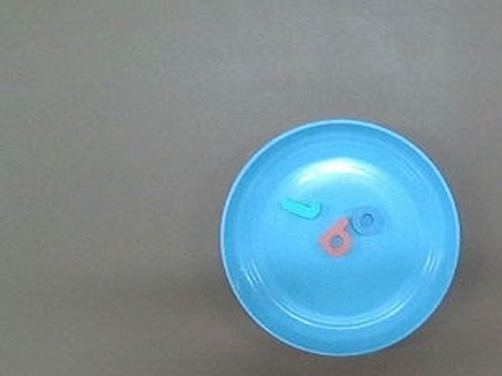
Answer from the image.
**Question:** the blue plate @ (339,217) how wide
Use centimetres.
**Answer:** about 19.7 centimetres

